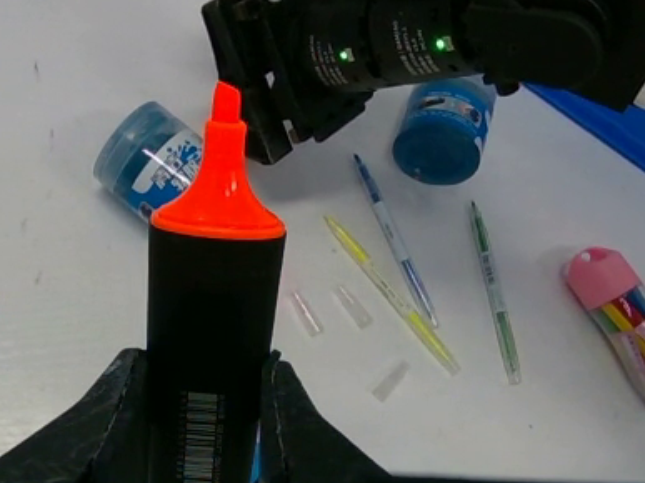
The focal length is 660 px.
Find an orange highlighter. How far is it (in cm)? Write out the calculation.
Pixel: (219, 240)
Endpoints: (149, 297), (273, 311)
Size in the image = √((273 − 149)² + (311 − 297)²) = 125 px
Actual size ≈ 2.6 cm
Distance = focal length × actual size / size in the image = 660 × 2.6 / 125 = 13.7 cm
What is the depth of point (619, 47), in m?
0.252
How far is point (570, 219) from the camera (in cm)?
53.5
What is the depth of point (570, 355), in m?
0.491
